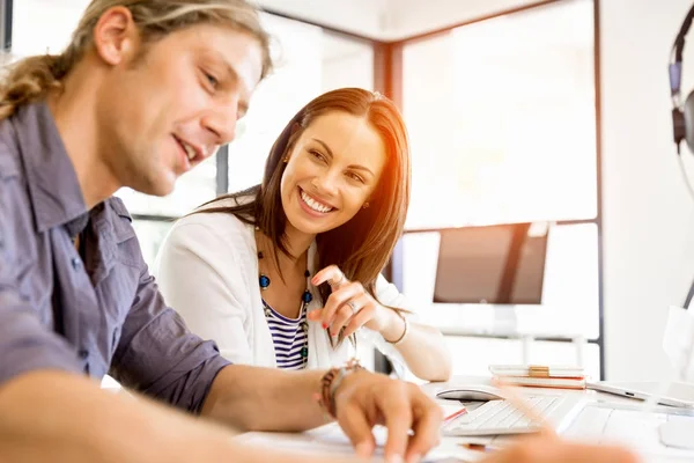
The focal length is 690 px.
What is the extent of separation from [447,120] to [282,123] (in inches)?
38.0

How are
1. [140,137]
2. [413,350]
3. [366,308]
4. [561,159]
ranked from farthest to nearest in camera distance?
1. [561,159]
2. [413,350]
3. [366,308]
4. [140,137]

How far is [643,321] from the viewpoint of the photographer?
3141mm

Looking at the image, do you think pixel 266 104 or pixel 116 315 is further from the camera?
pixel 266 104

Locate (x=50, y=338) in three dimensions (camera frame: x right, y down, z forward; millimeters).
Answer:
(-201, 72, 465)

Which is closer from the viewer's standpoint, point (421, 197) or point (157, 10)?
point (157, 10)

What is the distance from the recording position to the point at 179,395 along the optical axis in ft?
3.31

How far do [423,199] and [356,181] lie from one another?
8.25 feet

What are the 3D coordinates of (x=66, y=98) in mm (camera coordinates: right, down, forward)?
(-335, -158, 821)

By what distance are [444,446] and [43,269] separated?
49 centimetres

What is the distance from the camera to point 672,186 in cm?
307

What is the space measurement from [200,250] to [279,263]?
255mm

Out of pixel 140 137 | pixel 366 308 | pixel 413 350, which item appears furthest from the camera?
pixel 413 350

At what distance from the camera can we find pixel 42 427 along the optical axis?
0.36 meters

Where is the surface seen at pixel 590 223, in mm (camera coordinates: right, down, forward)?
(1209, -37, 3414)

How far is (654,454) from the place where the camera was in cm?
79

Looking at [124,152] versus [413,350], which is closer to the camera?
[124,152]

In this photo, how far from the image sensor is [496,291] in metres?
3.31

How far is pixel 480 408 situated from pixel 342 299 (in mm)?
318

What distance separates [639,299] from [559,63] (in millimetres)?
1351

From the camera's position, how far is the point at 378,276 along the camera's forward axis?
177 centimetres

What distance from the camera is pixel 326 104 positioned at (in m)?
1.68

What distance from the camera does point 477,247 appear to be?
3.43 metres
